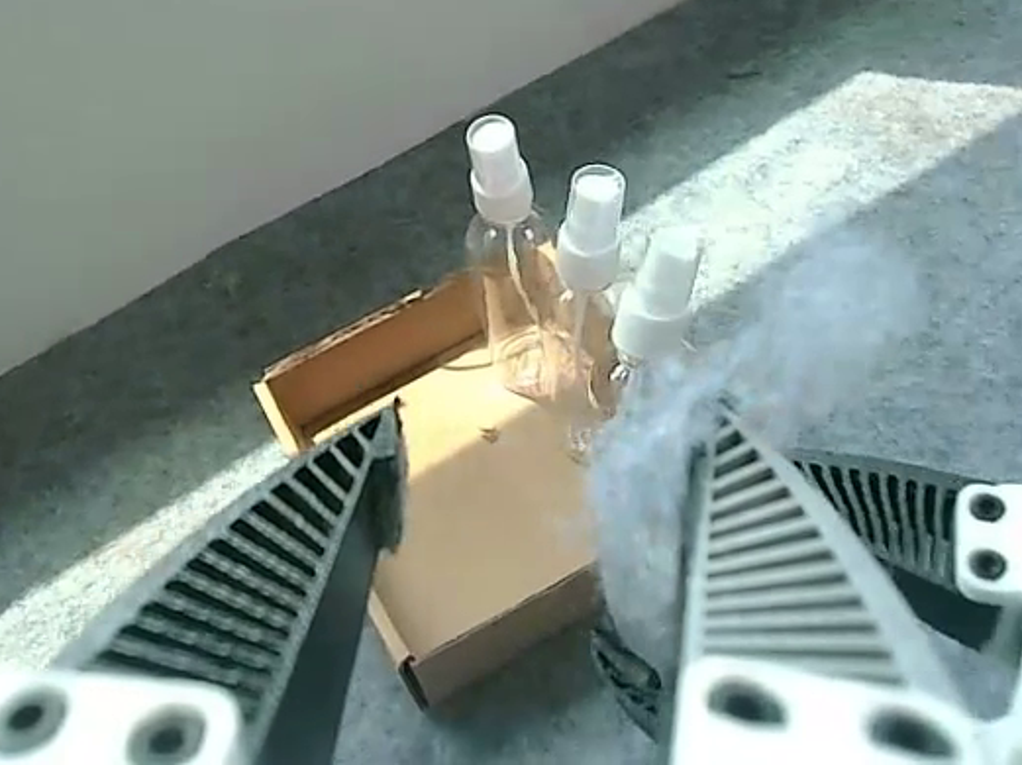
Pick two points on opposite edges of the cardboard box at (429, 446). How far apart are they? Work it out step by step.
True size ~ 15.0 cm
Opposite edges: (364, 320), (531, 644)
Apparent size = sqrt((531 - 364)**2 + (644 - 320)**2) = 365 px
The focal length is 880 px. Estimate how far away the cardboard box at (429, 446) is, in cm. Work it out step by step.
Depth = focal length * true size / apparent size = 880 * 15.0 / 365 = 36.2 cm
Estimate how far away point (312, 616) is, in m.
0.093
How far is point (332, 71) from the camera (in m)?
0.533
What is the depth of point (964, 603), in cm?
13.7
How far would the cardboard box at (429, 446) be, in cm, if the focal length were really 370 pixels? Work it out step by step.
Depth = focal length * true size / apparent size = 370 * 15.0 / 365 = 15.2 cm
